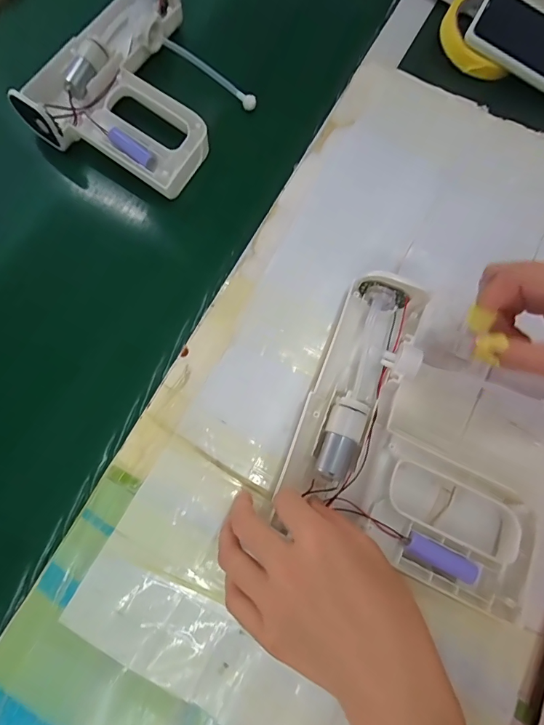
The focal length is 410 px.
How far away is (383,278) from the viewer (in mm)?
315

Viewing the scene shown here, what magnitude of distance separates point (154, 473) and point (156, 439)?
1.01 inches

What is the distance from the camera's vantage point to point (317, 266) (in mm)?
374

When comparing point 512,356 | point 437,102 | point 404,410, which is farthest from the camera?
point 437,102

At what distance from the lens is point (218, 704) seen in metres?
0.28

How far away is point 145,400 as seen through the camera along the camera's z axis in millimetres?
344

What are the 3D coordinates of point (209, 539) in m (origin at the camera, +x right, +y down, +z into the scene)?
(-0.046, 0.130, 0.299)

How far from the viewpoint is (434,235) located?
1.502ft

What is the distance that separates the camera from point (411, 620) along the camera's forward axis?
0.21m

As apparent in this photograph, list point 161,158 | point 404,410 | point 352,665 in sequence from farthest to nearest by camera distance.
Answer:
point 161,158 → point 404,410 → point 352,665

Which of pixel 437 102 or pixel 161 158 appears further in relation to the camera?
pixel 437 102

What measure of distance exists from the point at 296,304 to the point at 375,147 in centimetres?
20.6

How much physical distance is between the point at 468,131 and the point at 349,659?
47.7 centimetres

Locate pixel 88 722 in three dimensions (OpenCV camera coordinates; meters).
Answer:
(-0.121, 0.236, 0.264)

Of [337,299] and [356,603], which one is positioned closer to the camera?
[356,603]

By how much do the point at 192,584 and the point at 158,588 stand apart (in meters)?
0.02

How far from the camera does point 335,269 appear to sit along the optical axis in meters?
0.37

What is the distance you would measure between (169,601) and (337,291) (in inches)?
10.99

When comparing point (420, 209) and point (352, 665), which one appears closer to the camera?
point (352, 665)

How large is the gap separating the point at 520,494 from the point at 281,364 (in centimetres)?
21.1

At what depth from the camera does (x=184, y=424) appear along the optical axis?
322mm

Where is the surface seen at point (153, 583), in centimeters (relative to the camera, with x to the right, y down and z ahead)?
(-8.5, 15.8, 28.9)

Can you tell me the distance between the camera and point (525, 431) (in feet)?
1.10
